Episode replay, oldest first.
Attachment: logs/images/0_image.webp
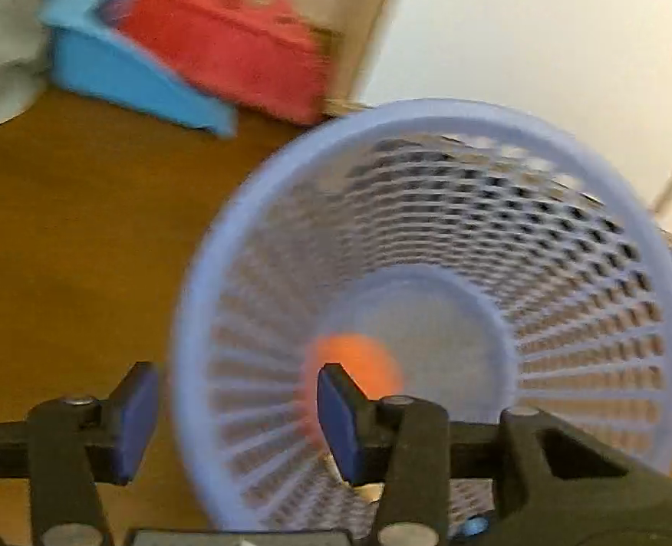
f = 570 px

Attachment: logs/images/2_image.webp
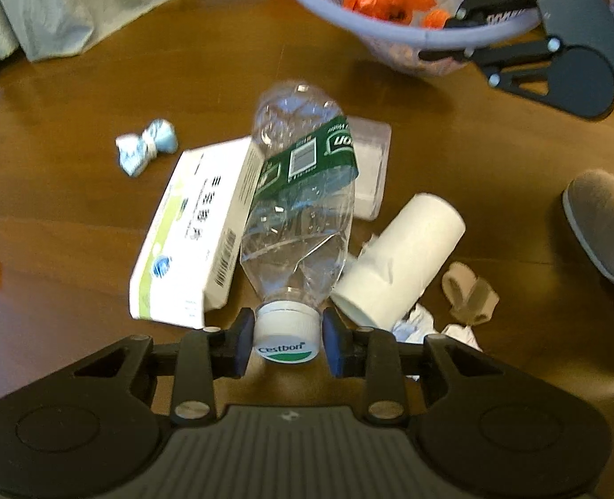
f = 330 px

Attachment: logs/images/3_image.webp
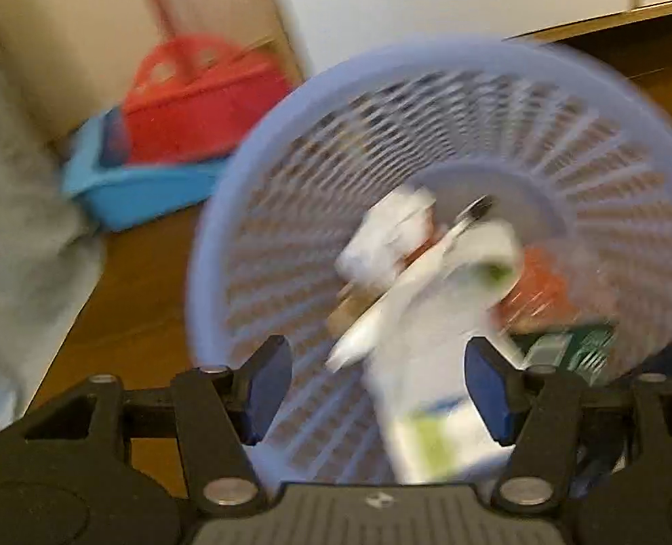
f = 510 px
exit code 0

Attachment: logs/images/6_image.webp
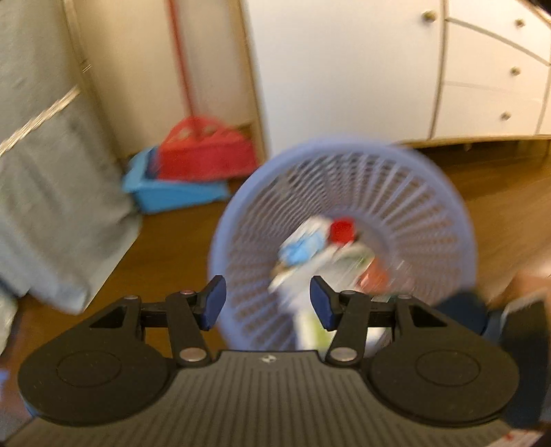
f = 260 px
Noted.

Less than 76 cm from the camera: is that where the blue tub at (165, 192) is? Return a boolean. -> True
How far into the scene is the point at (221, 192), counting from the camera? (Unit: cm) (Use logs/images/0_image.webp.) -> Approx. 56 cm.
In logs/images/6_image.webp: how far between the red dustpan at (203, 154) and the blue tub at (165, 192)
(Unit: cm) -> Approx. 13 cm.
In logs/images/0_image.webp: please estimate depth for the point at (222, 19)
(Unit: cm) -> Approx. 61 cm.
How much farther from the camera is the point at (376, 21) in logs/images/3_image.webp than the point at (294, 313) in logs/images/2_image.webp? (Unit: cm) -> 27 cm.
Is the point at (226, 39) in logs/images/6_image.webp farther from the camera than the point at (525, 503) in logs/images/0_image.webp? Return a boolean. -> True
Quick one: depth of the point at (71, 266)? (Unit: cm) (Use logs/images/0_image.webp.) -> Approx. 44 cm.
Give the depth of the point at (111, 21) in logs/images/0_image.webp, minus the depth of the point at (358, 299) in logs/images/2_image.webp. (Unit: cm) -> 38 cm.
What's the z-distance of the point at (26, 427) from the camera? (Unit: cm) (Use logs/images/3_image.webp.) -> Approx. 7 cm.
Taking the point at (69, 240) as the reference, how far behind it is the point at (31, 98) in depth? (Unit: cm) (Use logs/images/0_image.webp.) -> Approx. 10 cm.
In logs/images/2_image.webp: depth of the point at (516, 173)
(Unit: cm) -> Approx. 29 cm.
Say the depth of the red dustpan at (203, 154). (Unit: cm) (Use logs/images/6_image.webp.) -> Approx. 59 cm.
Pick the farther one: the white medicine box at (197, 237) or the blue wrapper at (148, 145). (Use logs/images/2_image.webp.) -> The blue wrapper.
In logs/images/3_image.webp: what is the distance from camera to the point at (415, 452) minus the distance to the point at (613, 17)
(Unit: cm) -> Approx. -20 cm.
